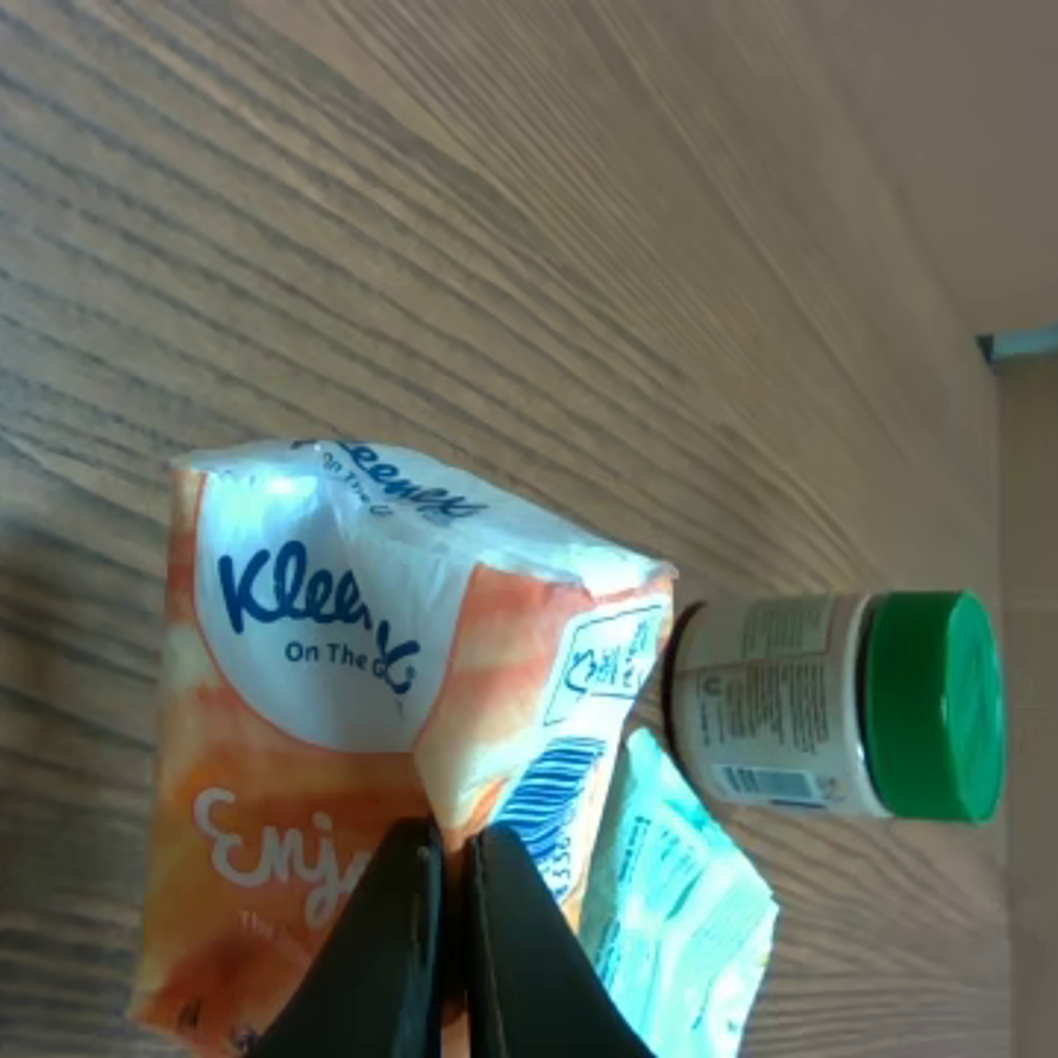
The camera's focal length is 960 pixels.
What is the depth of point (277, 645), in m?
0.099
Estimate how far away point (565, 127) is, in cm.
28.8
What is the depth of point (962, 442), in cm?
64.0
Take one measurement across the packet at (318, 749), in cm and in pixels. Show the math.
True size ≈ 5.0 cm
Opposite edges: (159, 737), (611, 772)
Size in pixels = √((611 − 159)² + (772 − 737)²) = 453 px
